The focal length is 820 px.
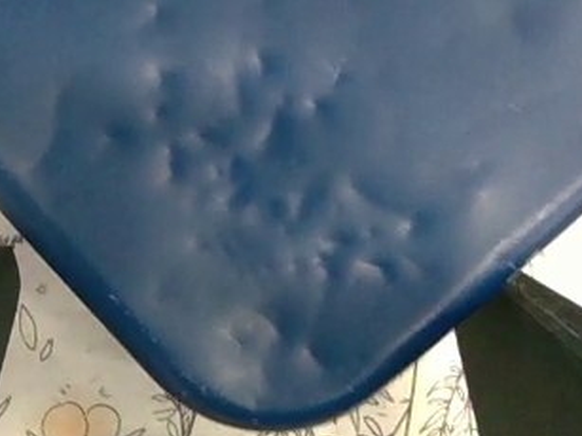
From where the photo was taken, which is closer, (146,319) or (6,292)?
(146,319)

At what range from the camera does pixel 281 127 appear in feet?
0.366

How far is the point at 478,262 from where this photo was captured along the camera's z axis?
112 mm

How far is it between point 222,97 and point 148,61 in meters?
0.011

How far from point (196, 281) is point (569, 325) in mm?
49

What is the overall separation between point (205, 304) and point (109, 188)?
20 mm

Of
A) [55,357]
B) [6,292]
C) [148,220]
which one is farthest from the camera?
[55,357]

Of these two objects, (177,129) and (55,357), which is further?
(55,357)

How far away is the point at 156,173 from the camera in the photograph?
0.363ft

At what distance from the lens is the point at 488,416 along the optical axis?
13.3 cm

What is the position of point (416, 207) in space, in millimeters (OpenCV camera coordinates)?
(17, -2, 112)

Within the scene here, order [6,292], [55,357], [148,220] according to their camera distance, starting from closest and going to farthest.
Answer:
[148,220], [6,292], [55,357]

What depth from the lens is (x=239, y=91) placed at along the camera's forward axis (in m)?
0.111

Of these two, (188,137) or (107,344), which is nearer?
(188,137)

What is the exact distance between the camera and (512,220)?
0.368 feet

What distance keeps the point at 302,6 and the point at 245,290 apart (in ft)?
0.131

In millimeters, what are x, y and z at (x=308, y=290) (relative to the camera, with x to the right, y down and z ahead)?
(2, 10, 111)

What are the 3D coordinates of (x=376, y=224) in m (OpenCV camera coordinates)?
(0.011, 0.001, 0.112)

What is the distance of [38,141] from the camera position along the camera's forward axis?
0.359 ft

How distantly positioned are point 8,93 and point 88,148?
13 mm

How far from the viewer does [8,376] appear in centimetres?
16.9

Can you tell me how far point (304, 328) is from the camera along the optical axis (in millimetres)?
111
